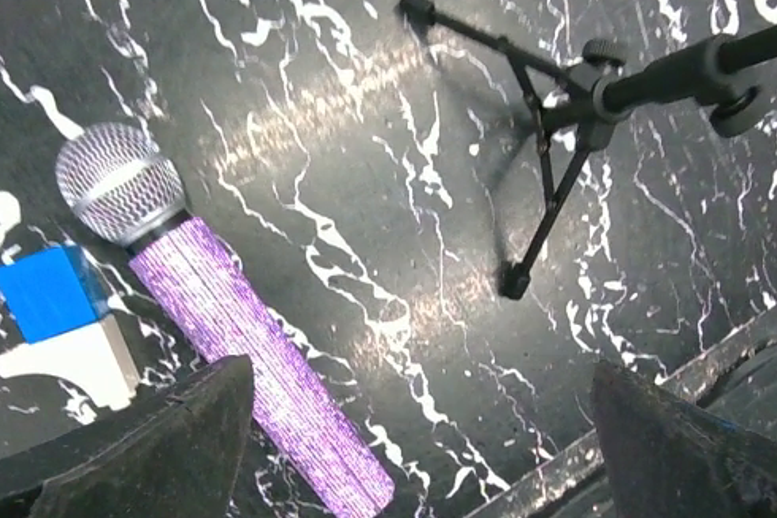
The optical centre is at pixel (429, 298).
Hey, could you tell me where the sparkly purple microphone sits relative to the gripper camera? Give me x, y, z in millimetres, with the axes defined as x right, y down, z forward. [-140, -52, 277]
